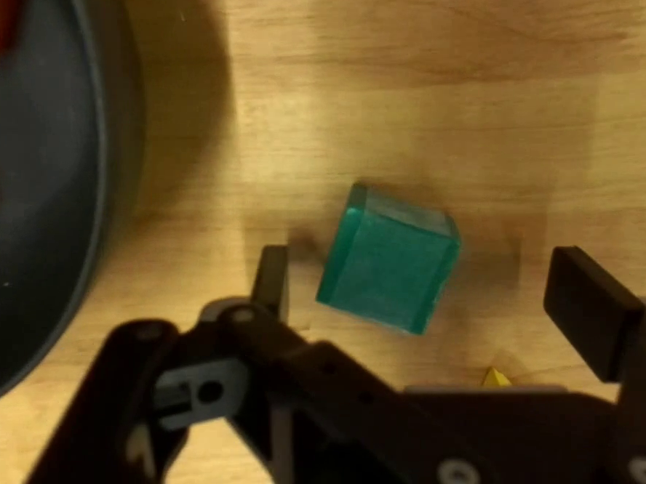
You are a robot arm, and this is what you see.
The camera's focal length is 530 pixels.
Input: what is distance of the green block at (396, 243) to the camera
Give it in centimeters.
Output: ~14.8 centimeters
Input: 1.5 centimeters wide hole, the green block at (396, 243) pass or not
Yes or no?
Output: No
